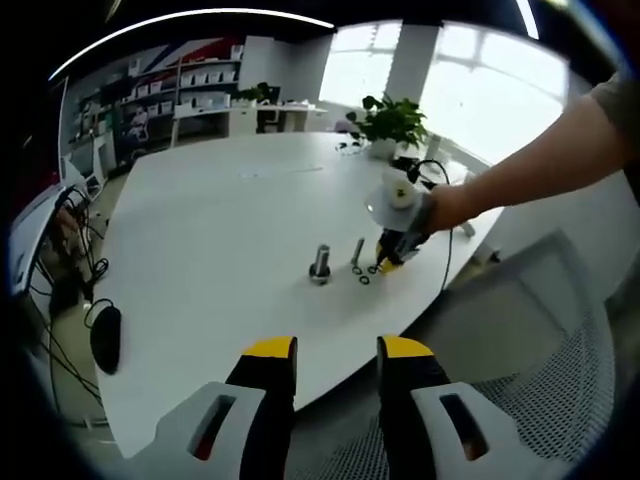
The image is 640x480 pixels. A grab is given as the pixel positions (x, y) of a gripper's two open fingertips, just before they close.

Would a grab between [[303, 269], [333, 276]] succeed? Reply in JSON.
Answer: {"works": false, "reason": "misses"}

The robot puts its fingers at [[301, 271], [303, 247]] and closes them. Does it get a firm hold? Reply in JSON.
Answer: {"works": false, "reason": "misses"}

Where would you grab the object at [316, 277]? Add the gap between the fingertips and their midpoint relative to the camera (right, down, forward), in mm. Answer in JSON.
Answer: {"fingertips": [[303, 255], [338, 269]], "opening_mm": 60, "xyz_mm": [-20, 29, 334]}

